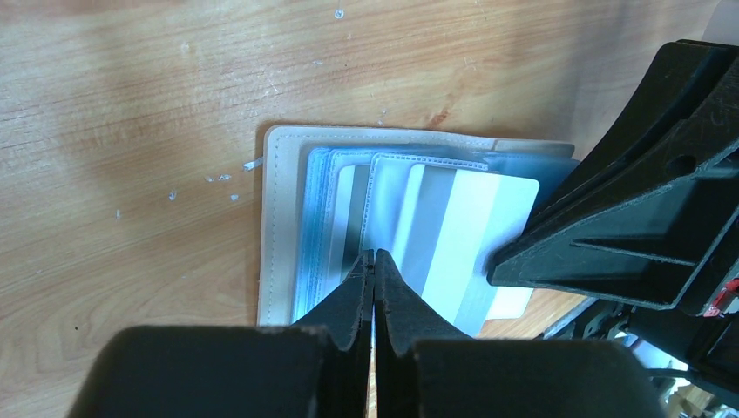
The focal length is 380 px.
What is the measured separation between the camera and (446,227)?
0.496ft

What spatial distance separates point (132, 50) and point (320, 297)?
0.10 meters

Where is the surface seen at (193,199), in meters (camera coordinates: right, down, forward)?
(-0.056, -0.004, 0.116)

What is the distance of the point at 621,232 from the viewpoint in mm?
155

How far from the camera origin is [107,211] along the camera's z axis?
4.08 inches

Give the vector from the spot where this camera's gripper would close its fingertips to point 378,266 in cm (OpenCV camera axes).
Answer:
(0.2, 0.0, -2.5)

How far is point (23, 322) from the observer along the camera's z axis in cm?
10.3

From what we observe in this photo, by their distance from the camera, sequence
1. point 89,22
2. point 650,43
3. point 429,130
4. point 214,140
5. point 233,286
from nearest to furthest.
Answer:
point 89,22 → point 214,140 → point 233,286 → point 429,130 → point 650,43

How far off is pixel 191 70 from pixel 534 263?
14.3cm

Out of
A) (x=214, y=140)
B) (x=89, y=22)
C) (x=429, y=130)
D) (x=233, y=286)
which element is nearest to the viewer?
(x=89, y=22)

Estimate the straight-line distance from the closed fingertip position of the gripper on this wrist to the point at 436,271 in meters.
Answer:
0.03

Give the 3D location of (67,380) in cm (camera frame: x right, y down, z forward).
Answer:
(-9.5, 5.2, 11.5)

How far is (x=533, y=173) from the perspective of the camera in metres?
0.18

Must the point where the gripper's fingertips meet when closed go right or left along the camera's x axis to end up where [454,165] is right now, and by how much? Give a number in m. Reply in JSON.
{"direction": "right", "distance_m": 0.032}

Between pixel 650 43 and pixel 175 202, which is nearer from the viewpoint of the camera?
pixel 175 202

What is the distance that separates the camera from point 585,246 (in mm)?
154

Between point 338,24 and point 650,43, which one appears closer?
point 338,24

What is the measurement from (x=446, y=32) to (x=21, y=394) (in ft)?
0.60

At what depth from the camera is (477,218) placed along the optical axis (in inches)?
6.03

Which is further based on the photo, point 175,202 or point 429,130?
point 429,130

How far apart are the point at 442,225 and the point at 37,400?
0.14 m

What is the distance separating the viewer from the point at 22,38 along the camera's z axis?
0.08 metres

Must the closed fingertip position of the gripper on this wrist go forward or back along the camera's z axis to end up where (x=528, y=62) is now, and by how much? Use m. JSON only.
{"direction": "forward", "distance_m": 0.026}

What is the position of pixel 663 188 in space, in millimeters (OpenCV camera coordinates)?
(106, -9, 137)

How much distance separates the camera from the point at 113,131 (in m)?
0.10

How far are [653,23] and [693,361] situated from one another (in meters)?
0.29

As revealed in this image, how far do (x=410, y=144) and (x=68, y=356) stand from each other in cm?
13.4
